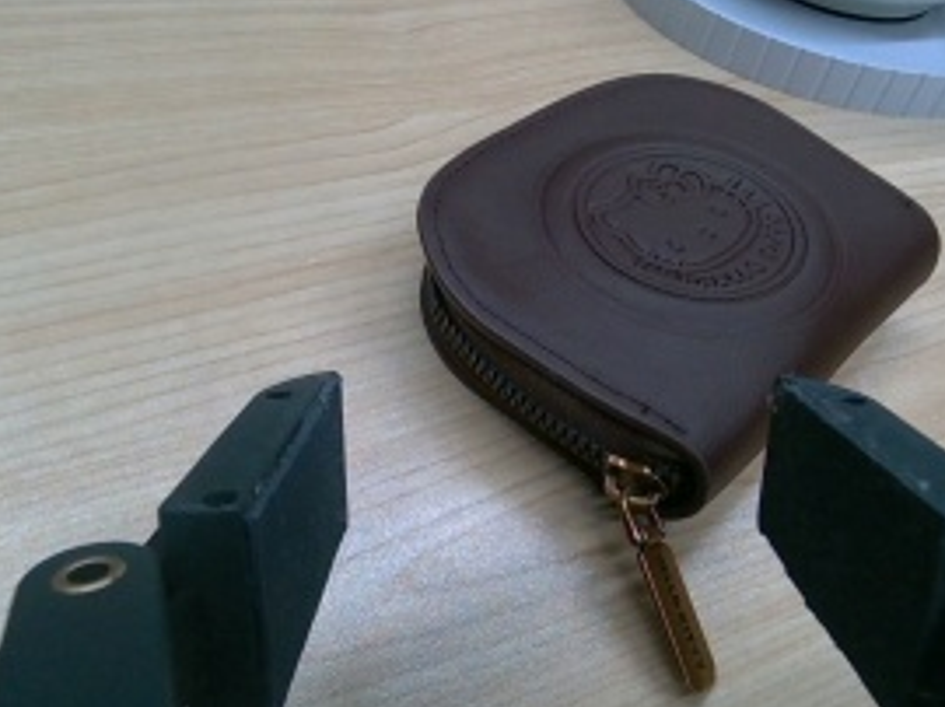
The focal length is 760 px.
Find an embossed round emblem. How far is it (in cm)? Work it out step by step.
Position in the image: (691, 225)
Edges: (577, 208), (802, 240)
Apparent size = sqrt((802 - 577)^2 + (240 - 208)^2) = 227 px
True size: about 4.8 cm
Depth = focal length * true size / apparent size = 760 * 4.8 / 227 = 16.1 cm
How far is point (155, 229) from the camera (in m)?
0.18
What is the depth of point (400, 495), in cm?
14.2
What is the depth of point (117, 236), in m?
0.17
